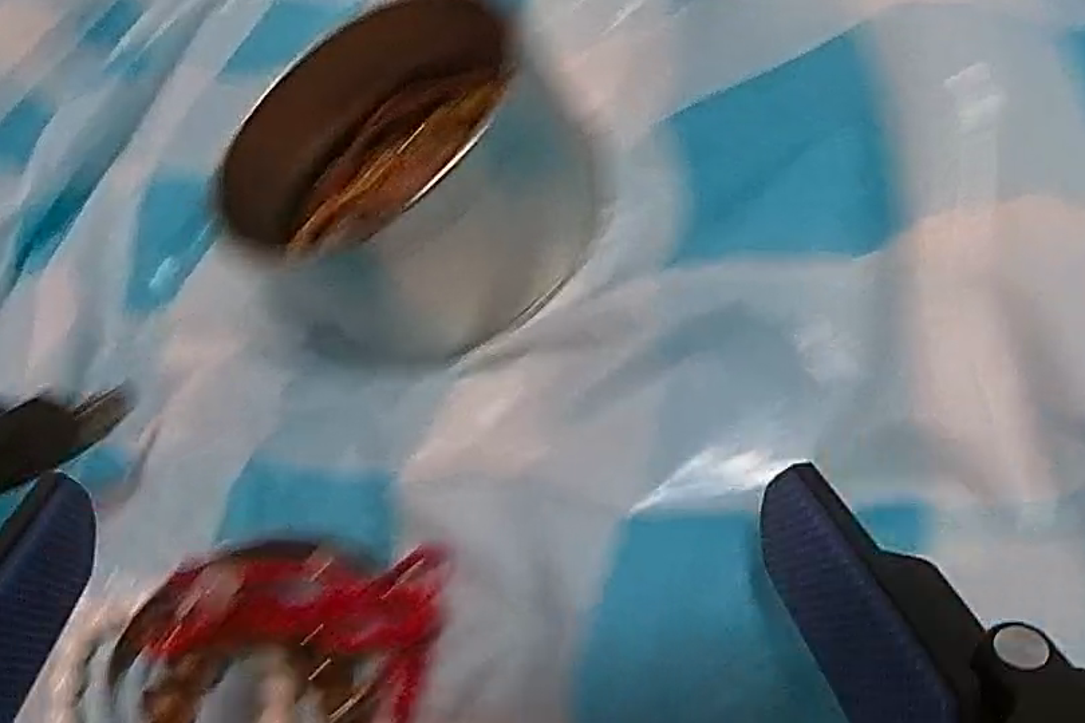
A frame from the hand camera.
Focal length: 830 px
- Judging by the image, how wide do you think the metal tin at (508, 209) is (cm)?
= 8.2
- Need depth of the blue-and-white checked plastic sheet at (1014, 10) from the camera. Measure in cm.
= 15.0
